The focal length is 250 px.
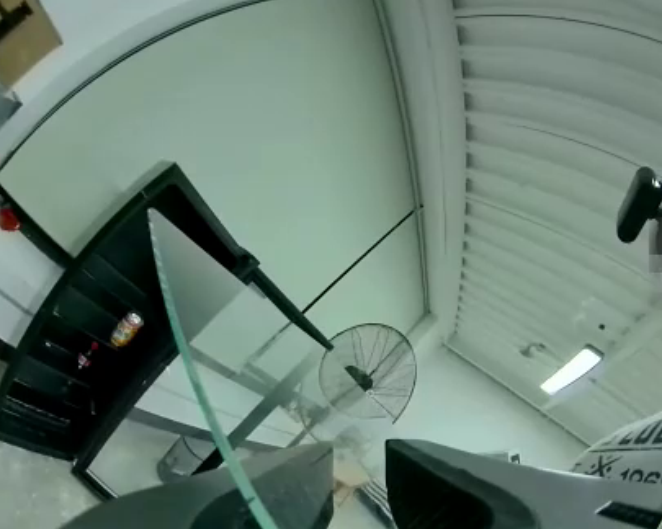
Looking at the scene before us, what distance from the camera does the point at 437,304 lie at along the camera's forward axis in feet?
10.039

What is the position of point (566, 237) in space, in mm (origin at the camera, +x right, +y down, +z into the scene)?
(1778, -316, 1460)

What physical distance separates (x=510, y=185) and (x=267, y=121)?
5.751 ft

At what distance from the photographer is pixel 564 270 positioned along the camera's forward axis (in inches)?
62.43

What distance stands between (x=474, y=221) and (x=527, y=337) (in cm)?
157.8

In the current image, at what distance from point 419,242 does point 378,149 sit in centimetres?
110.0

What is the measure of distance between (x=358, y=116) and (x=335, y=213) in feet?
2.030

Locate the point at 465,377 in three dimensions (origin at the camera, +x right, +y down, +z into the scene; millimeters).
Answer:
(2018, 1639, 3088)

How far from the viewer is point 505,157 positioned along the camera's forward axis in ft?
5.182

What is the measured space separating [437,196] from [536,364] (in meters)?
2.511

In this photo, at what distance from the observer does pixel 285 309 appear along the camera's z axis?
0.736 metres

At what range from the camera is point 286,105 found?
119.4cm

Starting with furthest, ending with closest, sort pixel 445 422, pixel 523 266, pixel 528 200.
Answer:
pixel 445 422, pixel 523 266, pixel 528 200

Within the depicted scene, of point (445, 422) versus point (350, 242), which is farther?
point (445, 422)

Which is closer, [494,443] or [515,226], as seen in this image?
[515,226]

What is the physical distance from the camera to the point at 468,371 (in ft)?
10.360

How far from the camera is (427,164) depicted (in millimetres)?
1860

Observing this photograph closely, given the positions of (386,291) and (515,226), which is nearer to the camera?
(515,226)

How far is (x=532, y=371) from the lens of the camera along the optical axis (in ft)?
8.080

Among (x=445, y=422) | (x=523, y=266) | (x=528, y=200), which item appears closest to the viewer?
(x=528, y=200)

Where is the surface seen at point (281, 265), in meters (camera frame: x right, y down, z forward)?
(-0.299, 0.000, 1.523)

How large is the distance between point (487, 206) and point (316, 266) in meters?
1.582

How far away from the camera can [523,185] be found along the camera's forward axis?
1.578 meters
